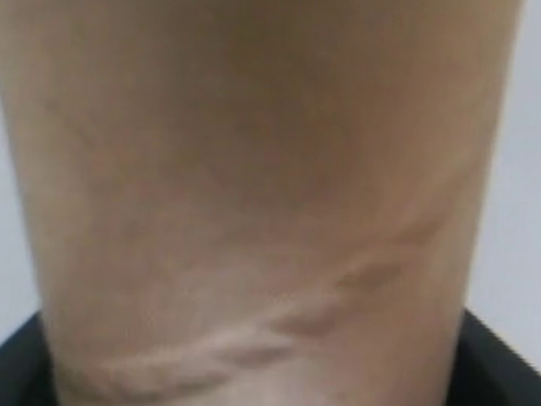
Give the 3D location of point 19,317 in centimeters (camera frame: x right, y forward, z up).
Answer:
(-5.2, 16.3, -2.3)

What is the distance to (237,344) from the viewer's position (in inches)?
3.20

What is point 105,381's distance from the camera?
8.7 centimetres

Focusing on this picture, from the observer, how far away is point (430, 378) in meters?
0.098

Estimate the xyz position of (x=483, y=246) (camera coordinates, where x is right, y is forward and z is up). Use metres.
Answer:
(0.048, 0.177, -0.010)

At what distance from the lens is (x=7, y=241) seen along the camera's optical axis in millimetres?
156

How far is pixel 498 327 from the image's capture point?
18.8 cm

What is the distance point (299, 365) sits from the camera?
0.276 feet

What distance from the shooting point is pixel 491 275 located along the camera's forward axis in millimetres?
181

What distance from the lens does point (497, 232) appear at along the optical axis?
0.177 m

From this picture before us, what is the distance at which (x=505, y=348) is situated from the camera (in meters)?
0.104

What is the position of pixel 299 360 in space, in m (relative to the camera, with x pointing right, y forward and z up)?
(0.003, 0.084, -0.016)
